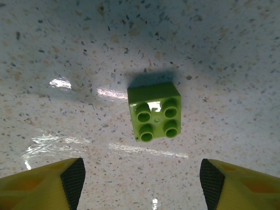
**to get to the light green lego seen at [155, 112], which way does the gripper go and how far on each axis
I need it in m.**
Right by 0.007 meters, then up by 0.022 meters, then forward by 0.023 meters.

